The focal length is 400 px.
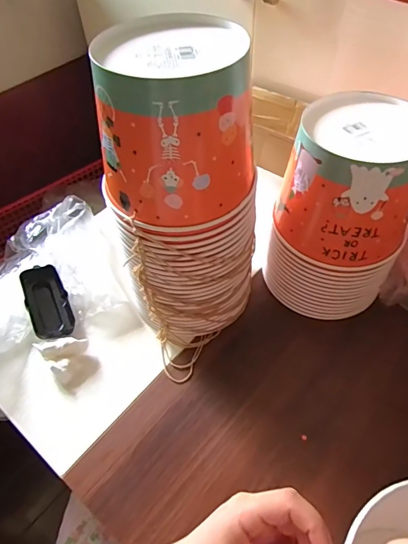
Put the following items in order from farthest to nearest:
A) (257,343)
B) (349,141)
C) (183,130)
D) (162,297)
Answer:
(257,343)
(162,297)
(349,141)
(183,130)

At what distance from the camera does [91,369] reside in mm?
501

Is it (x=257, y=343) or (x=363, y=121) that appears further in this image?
(x=257, y=343)

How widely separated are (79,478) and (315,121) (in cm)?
45.4

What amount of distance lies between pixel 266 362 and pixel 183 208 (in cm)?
24.1

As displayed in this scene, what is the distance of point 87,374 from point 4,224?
2.302 ft

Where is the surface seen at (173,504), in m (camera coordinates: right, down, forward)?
(-0.030, 0.234, 0.403)

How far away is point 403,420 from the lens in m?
0.443

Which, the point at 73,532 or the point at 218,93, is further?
the point at 73,532

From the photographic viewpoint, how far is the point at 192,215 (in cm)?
37.2

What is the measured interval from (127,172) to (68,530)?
45.1 centimetres

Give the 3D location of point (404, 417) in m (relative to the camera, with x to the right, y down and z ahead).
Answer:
(0.221, 0.160, 0.445)

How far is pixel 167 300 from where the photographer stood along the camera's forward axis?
0.463 meters

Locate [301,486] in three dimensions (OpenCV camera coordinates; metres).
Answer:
(0.100, 0.219, 0.411)

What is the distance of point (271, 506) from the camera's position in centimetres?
25.8

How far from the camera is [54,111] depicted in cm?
119.6

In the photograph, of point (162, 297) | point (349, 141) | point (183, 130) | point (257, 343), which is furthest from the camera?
point (257, 343)

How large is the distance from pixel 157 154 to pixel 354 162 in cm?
18.4

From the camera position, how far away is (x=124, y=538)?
388 mm

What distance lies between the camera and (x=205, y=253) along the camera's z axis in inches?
16.23

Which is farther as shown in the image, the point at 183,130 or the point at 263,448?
the point at 263,448

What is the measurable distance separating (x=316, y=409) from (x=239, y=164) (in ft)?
0.966

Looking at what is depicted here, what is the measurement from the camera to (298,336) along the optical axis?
52.2 centimetres
